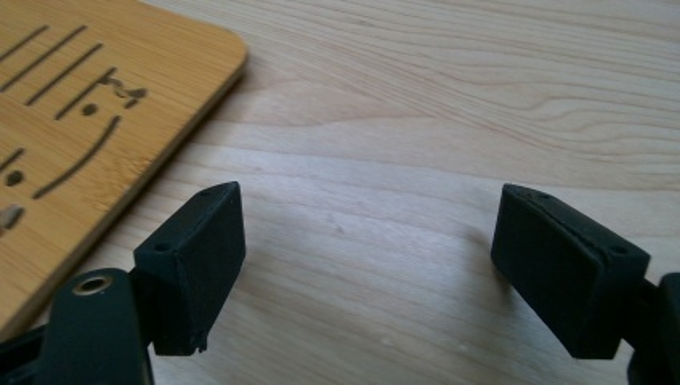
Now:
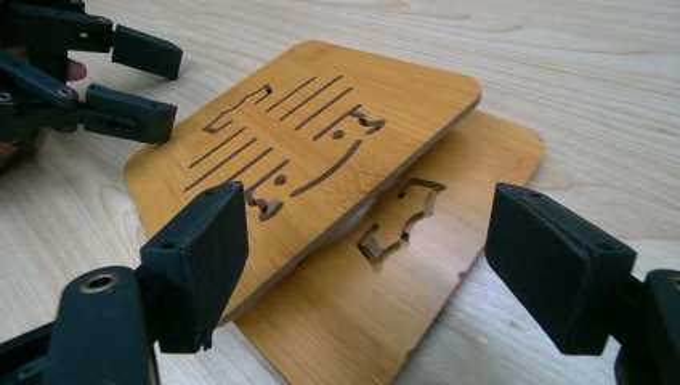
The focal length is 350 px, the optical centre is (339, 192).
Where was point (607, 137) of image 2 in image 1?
[314, 33]
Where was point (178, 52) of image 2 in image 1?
out of view
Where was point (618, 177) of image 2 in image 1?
[316, 69]
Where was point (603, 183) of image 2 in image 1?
[302, 77]
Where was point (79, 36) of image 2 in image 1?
out of view
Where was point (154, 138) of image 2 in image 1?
moved
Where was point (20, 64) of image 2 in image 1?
out of view
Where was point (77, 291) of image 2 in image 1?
on the gripper
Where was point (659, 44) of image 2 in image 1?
out of view
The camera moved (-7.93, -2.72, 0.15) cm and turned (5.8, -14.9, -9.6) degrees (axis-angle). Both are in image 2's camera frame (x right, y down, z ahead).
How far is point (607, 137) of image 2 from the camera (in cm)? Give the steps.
Same point in image 1: (314, 33)
Lens distortion: small
With the camera's turn undone = (314, 33) rotated by (-5.8, 14.9, 9.6) degrees = (429, 76)
Parallax in x = 429 − 607 = -178 px
Pixels from centre = 429 − 339 = 90 px
Depth = (focal length × move right − pixels from centre × move ahead) ÷ parallax = (350 × (-7.93) − 90 × 0.15) ÷ (-178) = (-2775.5 − 13.5) ÷ (-178) = -2789 ÷ (-178) = 15.7 cm
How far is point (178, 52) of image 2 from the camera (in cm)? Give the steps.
Same point in image 1: out of view, so can't triangulate
Estimated depth ≈ 23.3 cm
